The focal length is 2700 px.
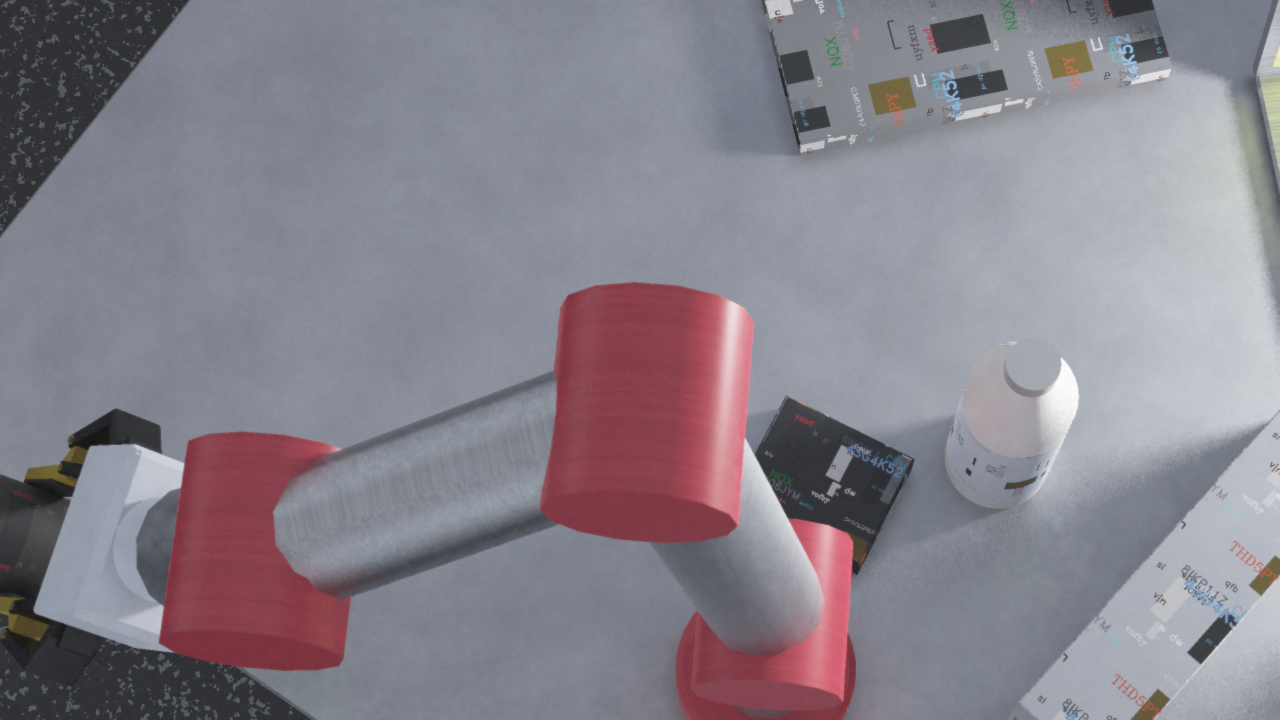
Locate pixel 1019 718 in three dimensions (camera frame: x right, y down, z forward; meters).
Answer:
(0.199, 0.188, 1.414)

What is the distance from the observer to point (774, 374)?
164.7cm

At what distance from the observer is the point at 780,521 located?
4.096 feet

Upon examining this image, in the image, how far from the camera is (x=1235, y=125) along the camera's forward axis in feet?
5.55

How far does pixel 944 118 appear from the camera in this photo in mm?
1683

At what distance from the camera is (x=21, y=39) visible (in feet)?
8.02

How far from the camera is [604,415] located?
3.477 ft

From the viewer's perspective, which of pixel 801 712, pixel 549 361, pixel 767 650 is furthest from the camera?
pixel 549 361

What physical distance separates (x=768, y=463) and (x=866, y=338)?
0.11 meters

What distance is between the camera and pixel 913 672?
1589 mm

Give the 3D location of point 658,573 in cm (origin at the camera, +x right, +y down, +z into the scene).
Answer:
(1.1, 12.7, 161.0)

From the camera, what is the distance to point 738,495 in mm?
1082

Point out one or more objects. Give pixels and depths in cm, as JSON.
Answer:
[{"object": "bottle", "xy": [1010, 423], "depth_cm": 148.3}]

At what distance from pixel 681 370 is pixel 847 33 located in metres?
0.67

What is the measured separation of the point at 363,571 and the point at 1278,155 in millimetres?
777

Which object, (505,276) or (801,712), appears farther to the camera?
(505,276)

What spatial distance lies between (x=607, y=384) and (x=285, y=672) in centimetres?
59.4
